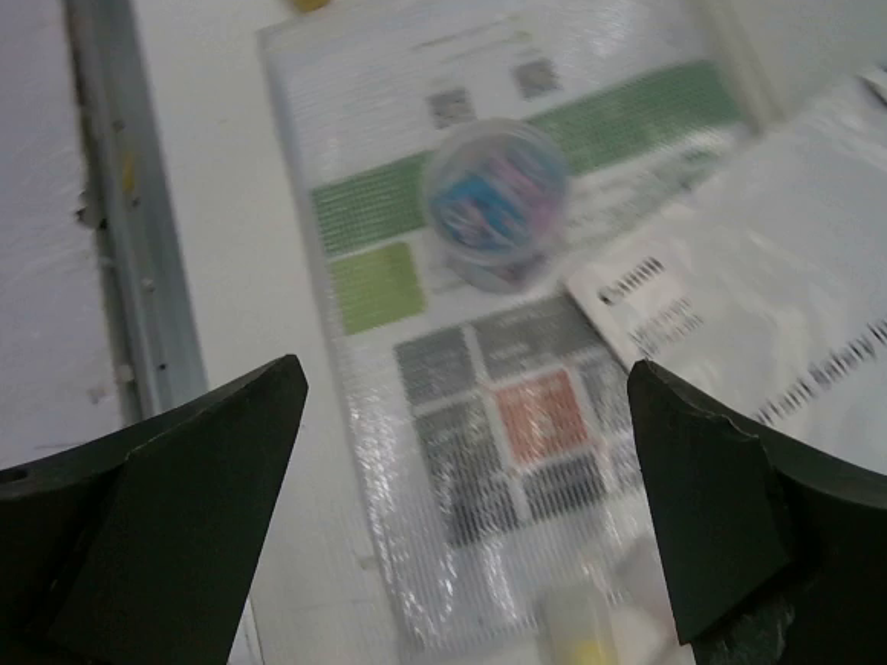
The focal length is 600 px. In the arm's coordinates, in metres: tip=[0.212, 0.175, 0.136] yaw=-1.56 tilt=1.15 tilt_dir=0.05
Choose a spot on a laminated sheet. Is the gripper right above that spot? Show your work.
Laminated sheet: at (461, 437)
Spot straight below the gripper: (493, 414)
Offset right in the picture ≈ -0.015 m
Offset up in the picture ≈ -0.011 m
Picture right, in the arm's axes = (cos(yaw), sin(yaw)) = (cos(-1.56), sin(-1.56)) = (0.011, -1.000)
Picture up, in the arm's axes = (-sin(yaw), cos(yaw)) = (1.000, 0.011)
Move = offset right * picture right + offset up * picture up = -0.015 * (0.011, -1.000) + (-0.011) * (1.000, 0.011) = (-0.011, 0.015) m
Target = tip + move = (0.212, 0.175) + (-0.011, 0.015) = (0.201, 0.190) m
Distance to move = sqrt((-0.011)^2 + 0.015^2) = 0.019 m
Lined up (within 0.02 m)? 0.019 < 0.02, so yes
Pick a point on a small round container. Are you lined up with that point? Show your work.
Small round container: at (493, 205)
Spot straight below the gripper: (493, 414)
Offset right in the picture ≈ -0.002 m
Offset up in the picture ≈ 0.098 m
Picture right, in the arm's axes = (cos(yaw), sin(yaw)) = (cos(-1.56), sin(-1.56)) = (0.011, -1.000)
Picture up, in the arm's axes = (-sin(yaw), cos(yaw)) = (1.000, 0.011)
Move = offset right * picture right + offset up * picture up = -0.002 * (0.011, -1.000) + 0.098 * (1.000, 0.011) = (0.098, 0.003) m
Target = tip + move = (0.212, 0.175) + (0.098, 0.003) = (0.310, 0.178) m
Distance to move = sqrt(0.098^2 + 0.003^2) = 0.098 m
Lined up (within 0.02 m)? 0.098 >= 0.02, so no
